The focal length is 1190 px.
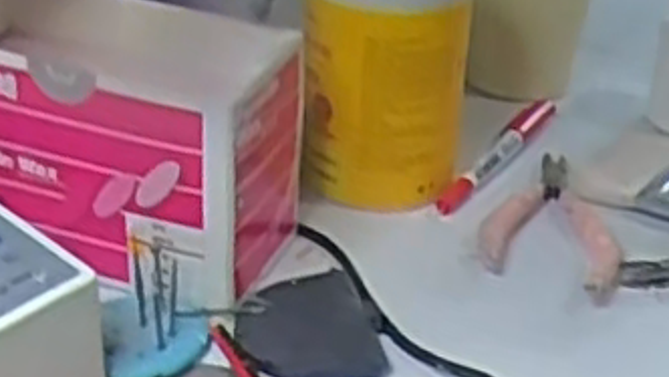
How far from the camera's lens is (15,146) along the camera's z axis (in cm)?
52.0

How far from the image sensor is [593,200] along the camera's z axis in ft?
2.04

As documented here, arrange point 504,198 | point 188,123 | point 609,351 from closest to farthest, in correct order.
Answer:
1. point 188,123
2. point 609,351
3. point 504,198

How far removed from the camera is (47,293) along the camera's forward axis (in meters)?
0.44

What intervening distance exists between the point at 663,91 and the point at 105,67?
0.32 m

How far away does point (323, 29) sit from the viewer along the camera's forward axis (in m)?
0.57

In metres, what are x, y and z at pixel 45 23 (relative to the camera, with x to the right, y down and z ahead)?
(-0.136, -0.078, 0.576)

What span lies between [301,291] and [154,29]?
0.453 ft

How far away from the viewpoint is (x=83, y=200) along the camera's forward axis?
0.52 meters

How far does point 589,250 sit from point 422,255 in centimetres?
8.4

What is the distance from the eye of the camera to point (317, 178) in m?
0.61

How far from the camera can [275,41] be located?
50.6cm

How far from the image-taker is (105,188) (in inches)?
20.21

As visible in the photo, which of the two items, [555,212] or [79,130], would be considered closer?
[79,130]

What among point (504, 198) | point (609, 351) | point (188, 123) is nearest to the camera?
point (188, 123)

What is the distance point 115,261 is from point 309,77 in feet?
0.44

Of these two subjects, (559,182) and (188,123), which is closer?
(188,123)

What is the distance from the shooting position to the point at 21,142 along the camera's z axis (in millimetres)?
518

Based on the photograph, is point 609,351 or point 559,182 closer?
point 609,351

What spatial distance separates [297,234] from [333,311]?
0.07 metres

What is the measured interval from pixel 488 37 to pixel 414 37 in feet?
0.48

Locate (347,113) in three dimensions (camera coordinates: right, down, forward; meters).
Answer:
(0.007, -0.037, 0.586)

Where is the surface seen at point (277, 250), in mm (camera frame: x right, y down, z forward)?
(-27, 30, 570)
